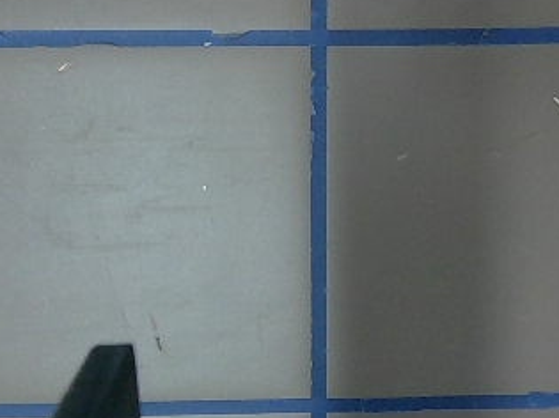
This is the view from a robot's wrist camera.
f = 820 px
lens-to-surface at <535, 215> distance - 50.7 cm
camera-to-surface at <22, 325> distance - 52.5 cm
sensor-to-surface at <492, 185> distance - 50.4 cm
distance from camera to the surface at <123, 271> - 51.8 cm
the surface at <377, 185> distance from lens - 50.5 cm
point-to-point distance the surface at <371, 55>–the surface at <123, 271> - 20.3 cm
